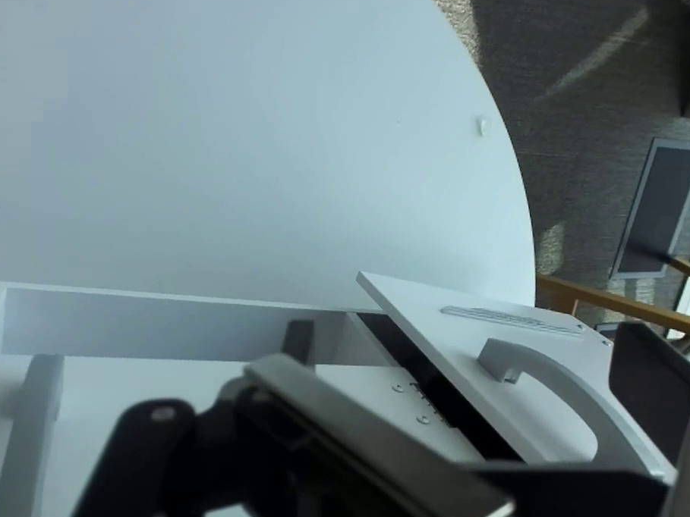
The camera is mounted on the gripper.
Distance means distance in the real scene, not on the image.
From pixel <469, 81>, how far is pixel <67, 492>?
43.2 cm.
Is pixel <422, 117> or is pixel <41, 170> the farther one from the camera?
Pixel <422, 117>.
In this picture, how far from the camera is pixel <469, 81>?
49.2 cm.
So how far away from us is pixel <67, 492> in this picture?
19.9 cm.
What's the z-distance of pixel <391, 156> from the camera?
49.0 cm.
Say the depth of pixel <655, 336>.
14.4 cm.
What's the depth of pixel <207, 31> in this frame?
40.9 cm.
